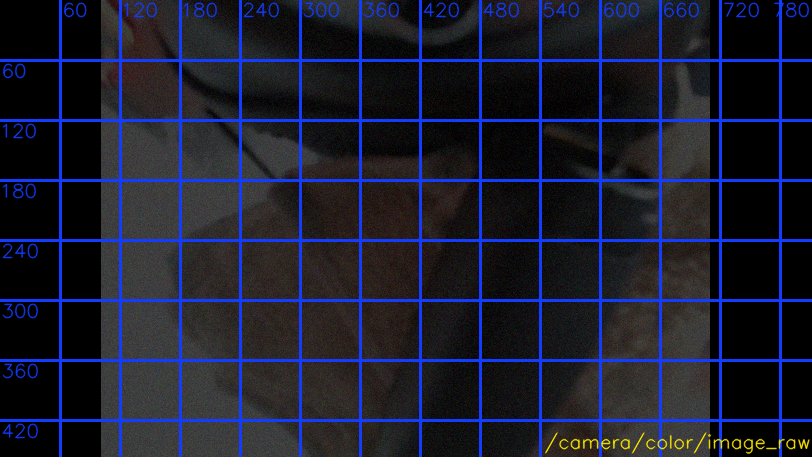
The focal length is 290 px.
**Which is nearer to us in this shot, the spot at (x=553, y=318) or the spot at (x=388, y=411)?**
The spot at (x=553, y=318)

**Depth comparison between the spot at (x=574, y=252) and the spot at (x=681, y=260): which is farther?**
The spot at (x=681, y=260)

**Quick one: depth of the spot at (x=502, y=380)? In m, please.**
Around 0.077 m

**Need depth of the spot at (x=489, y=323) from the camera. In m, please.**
Around 0.066 m

